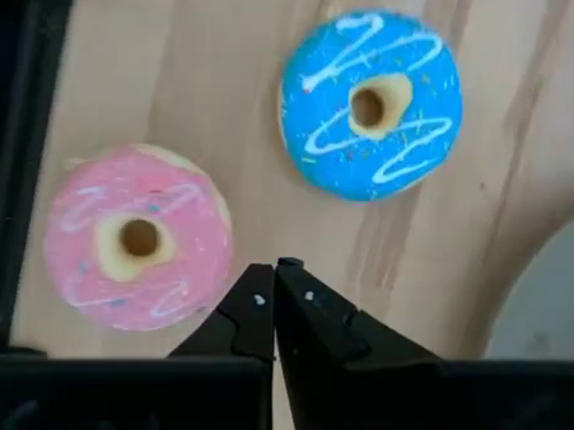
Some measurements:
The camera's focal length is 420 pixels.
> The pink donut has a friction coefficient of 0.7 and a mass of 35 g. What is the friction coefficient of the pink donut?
0.7
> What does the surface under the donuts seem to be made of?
Wood
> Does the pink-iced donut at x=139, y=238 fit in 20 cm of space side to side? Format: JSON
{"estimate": true}
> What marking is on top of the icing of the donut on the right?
White zigzag lines and small coloured sprinkles
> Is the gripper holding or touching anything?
No, the gripper does not appear to be holding anything.
